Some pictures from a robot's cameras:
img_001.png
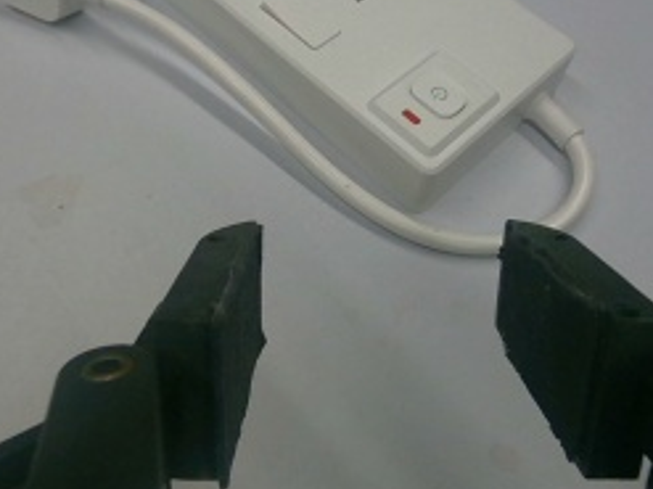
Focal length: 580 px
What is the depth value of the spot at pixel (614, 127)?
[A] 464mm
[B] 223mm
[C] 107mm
[B] 223mm
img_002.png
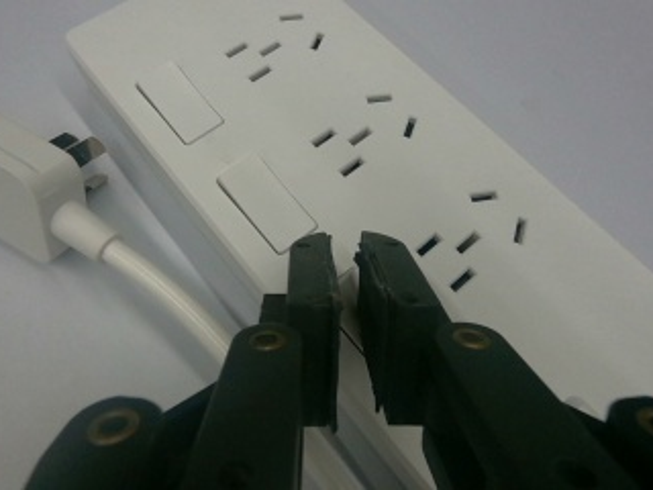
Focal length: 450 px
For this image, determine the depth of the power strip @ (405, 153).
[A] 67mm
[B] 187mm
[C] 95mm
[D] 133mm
[D] 133mm
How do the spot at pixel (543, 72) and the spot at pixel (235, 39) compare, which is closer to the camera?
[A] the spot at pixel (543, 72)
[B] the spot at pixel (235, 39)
[B] the spot at pixel (235, 39)
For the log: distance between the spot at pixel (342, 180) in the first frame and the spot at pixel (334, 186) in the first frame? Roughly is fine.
3mm
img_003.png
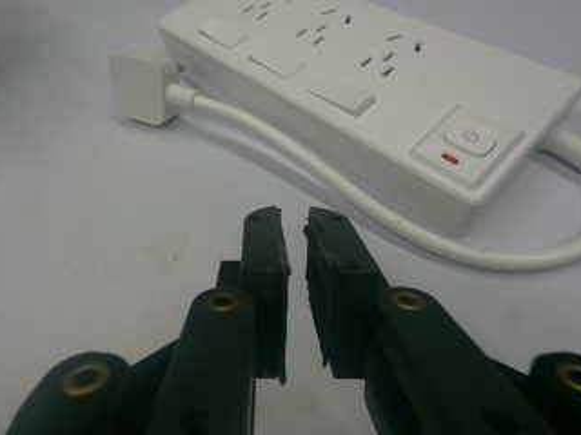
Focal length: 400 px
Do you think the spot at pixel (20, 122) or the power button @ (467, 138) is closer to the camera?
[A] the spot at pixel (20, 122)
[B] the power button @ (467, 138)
[B] the power button @ (467, 138)
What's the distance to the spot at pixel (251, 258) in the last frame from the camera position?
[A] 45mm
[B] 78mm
[B] 78mm
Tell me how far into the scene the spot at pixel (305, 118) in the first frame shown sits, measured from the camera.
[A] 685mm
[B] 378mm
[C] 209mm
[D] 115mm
[C] 209mm
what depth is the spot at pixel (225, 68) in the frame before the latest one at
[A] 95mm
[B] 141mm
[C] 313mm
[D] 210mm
[B] 141mm
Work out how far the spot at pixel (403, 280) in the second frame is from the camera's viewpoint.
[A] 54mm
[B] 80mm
[B] 80mm
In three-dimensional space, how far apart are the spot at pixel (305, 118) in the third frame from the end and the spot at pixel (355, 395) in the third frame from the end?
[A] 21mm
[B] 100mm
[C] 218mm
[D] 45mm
[B] 100mm
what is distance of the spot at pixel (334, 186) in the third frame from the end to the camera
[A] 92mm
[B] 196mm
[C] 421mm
[B] 196mm
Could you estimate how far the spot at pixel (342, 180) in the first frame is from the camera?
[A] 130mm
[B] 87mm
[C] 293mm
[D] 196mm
[D] 196mm
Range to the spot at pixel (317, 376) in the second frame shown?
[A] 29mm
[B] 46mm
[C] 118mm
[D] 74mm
[D] 74mm
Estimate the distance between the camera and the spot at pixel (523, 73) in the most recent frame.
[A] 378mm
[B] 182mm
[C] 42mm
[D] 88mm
[B] 182mm
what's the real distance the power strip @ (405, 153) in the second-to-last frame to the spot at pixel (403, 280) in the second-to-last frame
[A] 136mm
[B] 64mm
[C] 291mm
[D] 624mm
[B] 64mm
